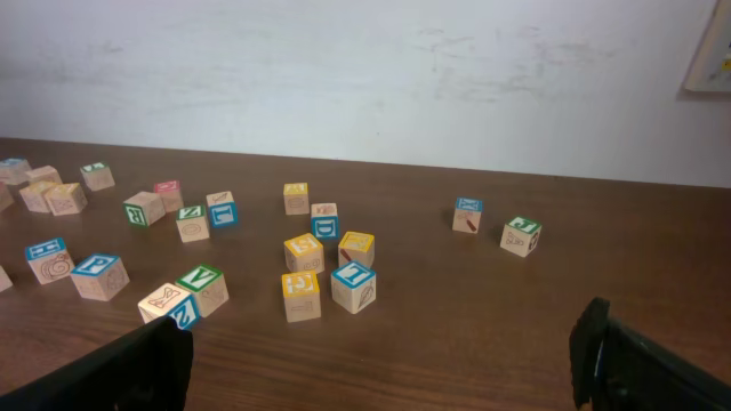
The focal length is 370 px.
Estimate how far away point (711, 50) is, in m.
0.462
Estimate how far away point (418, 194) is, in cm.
53.7
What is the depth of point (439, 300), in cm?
35.0
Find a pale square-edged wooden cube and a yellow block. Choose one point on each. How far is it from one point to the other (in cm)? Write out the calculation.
Pale square-edged wooden cube: pixel (203, 281), depth ≈ 32.7 cm
Yellow block: pixel (298, 281), depth ≈ 32.6 cm
Difference across the image ≈ 8.4 cm
Depth difference = 32.7 - 32.6 = 0.1 cm
Total distance = √(difference across the image² + depth difference²) = √(8.4² + 0.1²) = 8.4 cm
